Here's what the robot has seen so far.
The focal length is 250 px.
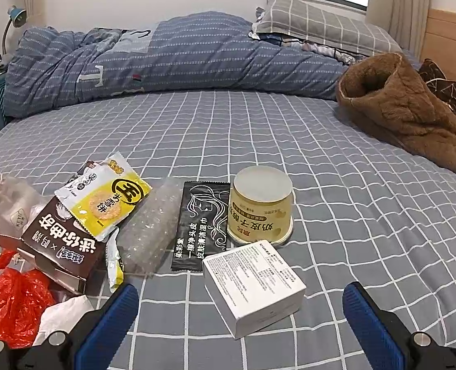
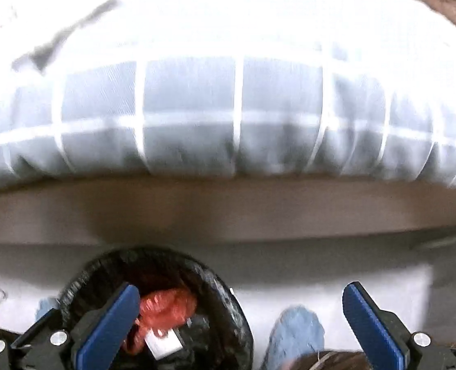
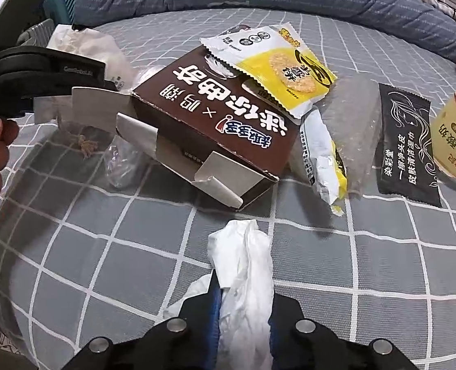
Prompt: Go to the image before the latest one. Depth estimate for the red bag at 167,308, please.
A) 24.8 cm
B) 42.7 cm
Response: B) 42.7 cm

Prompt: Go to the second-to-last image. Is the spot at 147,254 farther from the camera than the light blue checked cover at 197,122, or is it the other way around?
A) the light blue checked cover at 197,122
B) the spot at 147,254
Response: B) the spot at 147,254

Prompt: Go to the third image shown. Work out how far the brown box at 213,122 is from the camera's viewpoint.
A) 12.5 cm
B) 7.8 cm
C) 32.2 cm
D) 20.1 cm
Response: A) 12.5 cm

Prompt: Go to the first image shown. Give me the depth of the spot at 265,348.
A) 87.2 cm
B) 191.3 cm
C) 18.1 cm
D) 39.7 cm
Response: C) 18.1 cm

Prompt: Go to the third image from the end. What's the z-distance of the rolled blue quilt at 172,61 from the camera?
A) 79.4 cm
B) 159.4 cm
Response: A) 79.4 cm

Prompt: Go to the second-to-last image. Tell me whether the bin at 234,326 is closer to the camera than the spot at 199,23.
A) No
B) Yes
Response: A) No

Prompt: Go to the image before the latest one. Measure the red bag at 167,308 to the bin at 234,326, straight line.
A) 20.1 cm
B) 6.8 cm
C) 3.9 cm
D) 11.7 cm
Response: A) 20.1 cm

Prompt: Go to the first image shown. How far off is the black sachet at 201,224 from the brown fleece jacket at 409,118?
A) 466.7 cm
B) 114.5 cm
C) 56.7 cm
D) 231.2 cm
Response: C) 56.7 cm

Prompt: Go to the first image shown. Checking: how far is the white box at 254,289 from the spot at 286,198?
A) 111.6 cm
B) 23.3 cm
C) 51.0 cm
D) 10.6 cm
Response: D) 10.6 cm

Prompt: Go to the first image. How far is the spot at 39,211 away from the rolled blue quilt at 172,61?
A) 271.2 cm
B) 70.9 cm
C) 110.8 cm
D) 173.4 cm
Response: B) 70.9 cm

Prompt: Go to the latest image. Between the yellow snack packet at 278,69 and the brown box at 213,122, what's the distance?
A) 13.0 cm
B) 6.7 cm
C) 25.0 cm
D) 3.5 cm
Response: B) 6.7 cm

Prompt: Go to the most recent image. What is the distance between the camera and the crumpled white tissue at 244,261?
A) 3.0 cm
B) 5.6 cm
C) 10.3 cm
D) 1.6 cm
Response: C) 10.3 cm

